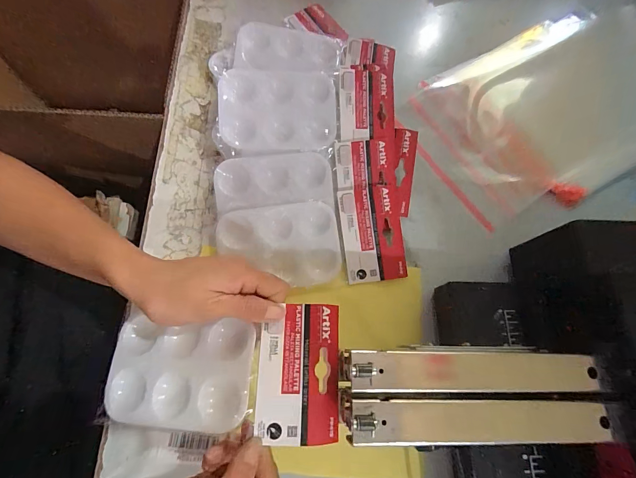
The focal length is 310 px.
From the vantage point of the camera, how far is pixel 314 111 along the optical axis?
1.122ft

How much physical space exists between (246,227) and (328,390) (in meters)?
0.175

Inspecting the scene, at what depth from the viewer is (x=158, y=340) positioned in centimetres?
25.9

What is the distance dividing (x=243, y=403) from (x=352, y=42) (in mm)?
412

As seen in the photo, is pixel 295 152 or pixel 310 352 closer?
pixel 310 352

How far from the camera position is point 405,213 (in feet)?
1.172

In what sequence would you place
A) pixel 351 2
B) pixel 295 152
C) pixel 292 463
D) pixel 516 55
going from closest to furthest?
pixel 292 463
pixel 295 152
pixel 516 55
pixel 351 2

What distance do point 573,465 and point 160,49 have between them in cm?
99.4

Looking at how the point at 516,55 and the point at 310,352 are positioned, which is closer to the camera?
the point at 310,352

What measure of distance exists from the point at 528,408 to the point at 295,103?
1.093 ft

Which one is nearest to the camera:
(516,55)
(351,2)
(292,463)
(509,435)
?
(509,435)

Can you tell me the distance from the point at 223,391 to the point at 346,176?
23.3 centimetres

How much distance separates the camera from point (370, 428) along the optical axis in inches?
7.37

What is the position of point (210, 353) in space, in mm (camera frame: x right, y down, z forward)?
(-84, 89, 245)

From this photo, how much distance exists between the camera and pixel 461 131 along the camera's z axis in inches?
15.63

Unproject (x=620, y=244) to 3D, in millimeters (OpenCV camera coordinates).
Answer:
(241, 4, 250)

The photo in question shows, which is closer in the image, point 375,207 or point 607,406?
point 607,406

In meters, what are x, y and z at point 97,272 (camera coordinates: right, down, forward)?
(-0.164, 0.025, 0.233)

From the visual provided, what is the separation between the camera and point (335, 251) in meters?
0.328

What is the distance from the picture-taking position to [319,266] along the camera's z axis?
32.6 centimetres

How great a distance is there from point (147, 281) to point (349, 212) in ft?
0.656

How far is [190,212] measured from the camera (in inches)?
13.74

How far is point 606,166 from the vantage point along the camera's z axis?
1.273 feet
